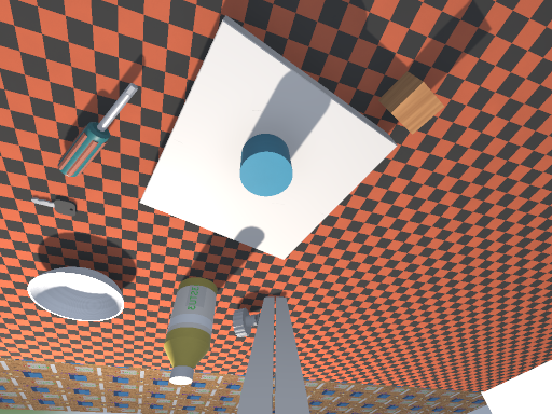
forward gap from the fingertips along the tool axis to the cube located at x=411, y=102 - 17.5 cm.
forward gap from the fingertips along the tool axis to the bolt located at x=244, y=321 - 29.0 cm.
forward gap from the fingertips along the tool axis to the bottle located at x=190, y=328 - 20.5 cm.
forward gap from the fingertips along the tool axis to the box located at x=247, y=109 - 17.2 cm.
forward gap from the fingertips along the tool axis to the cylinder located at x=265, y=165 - 15.0 cm.
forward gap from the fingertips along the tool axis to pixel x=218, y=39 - 15.3 cm.
